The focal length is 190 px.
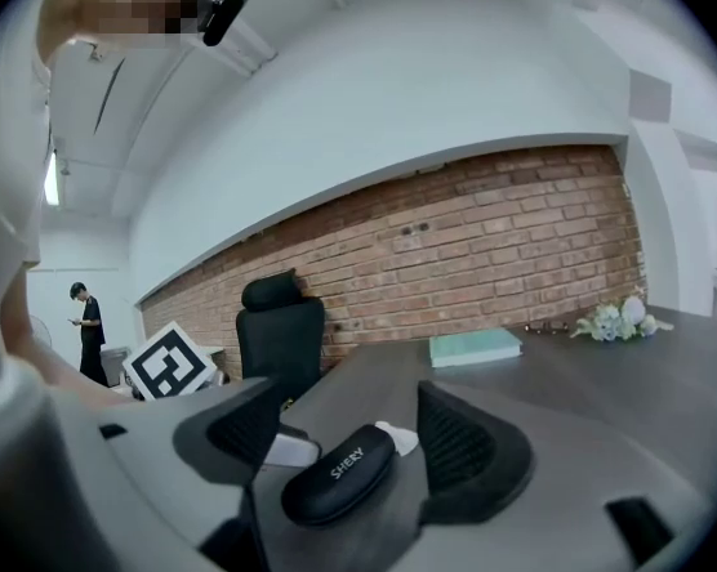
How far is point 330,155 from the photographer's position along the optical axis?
2.352 feet

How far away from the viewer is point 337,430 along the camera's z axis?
31.5 cm

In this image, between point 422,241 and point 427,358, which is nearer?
point 427,358

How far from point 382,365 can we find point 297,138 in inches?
41.13

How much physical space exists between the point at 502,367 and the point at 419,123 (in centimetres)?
84.2

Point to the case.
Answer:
(338, 472)

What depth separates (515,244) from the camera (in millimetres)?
622

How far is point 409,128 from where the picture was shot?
606 millimetres

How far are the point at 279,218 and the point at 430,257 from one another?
717 millimetres

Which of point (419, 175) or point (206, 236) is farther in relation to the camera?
point (206, 236)

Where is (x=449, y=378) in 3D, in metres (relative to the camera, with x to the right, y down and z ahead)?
(0.222, 0.223, 0.426)

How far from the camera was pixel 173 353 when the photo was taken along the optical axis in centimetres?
11.9

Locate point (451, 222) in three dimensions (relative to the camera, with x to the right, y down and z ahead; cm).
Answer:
(36.5, -24.7, 70.0)

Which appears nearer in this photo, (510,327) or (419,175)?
(510,327)

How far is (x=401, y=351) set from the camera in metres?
0.674

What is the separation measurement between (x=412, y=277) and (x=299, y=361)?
58.4cm

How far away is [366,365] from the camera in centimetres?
60.8

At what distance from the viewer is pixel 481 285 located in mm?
674
